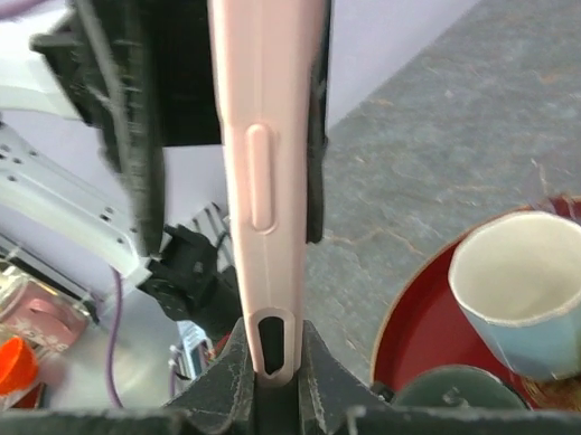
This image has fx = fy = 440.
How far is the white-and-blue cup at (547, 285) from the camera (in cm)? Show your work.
Real size ≈ 11.2 cm
Opposite edges: (547, 214), (547, 379)
Size in pixels = 379 - 214 = 165 px
Distance from the camera = focal length × real size / size in pixels = 440 × 11.2 / 165 = 29.9 cm
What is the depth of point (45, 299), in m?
0.727
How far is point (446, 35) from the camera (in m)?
0.698
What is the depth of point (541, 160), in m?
0.448
